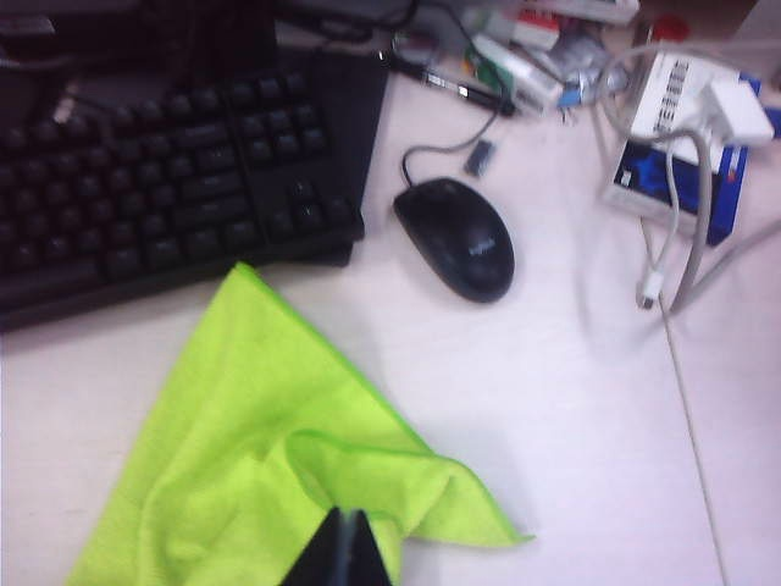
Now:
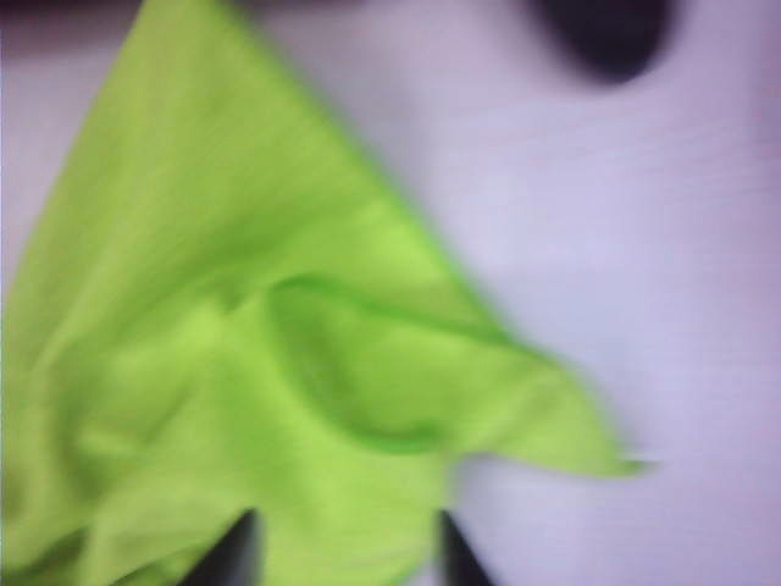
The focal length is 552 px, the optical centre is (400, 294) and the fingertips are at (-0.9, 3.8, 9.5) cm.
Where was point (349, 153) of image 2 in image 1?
[333, 355]
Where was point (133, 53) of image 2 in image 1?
[215, 310]
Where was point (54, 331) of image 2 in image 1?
[155, 480]
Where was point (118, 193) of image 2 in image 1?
[201, 391]
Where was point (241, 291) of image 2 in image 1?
[269, 445]
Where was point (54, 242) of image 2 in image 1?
[159, 425]
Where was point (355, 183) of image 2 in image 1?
[338, 372]
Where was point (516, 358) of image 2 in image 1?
[435, 462]
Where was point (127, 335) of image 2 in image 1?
[201, 479]
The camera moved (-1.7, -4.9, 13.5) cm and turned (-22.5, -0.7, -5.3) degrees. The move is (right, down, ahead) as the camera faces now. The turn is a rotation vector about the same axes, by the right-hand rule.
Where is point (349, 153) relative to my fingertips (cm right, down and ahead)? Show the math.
Match in image 1: (333, 355)
Lens distortion: small
Without the rotation = (333, 355) rotated by (22.5, 0.7, 5.3) degrees = (342, 128)
Parallax in y = 128 - 153 = -25 px
Pixels from centre = 128 - 294 = -166 px
Depth = (focal length * move down - pixels from centre * move ahead) / parallax = (552 * (-4.9) - (-166) * 13.5) / (-25) = (-2704.8 - (-2241)) / (-25) = -463.8 / (-25) = 18.6 cm
Right of the camera = (x - centre x) * depth / focal length = (349 - 400) * 18.6 / 552 = -1.7 cm
Down from the camera = (y - centre y) * depth / focal length = (153 - 294) * 18.6 / 552 = -4.8 cm
Offset = (right, down, depth) - fingertips = (-1.7, -4.8, 18.6) - (-0.9, 3.8, 9.5) = (-0.8, -8.6, 9.1) cm
Is that point where the fingertips would close? no
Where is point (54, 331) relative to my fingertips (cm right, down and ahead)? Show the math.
Match in image 1: (155, 480)
Lens distortion: small
Without the rotation = (155, 480) rotated by (22.5, 0.7, 5.3) degrees = (168, 235)
Parallax in x = 168 - 54 = 114 px
Pixels from centre = 168 - 400 = -232 px
Depth = (focal length * move right - pixels from centre * move ahead) / parallax = (552 * (-1.7) - (-232) * 13.5) / 114 = (-938.4 - (-3132)) / 114 = 2193.6 / 114 = 19.2 cm
Right of the camera = (x - centre x) * depth / focal length = (54 - 400) * 19.2 / 552 = -12.0 cm
Down from the camera = (y - centre y) * depth / focal length = (331 - 294) * 19.2 / 552 = 1.3 cm
Offset = (right, down, depth) - fingertips = (-12.0, 1.3, 19.2) - (-0.9, 3.8, 9.5) = (-11.1, -2.5, 9.7) cm
Is that point where the fingertips would close? no
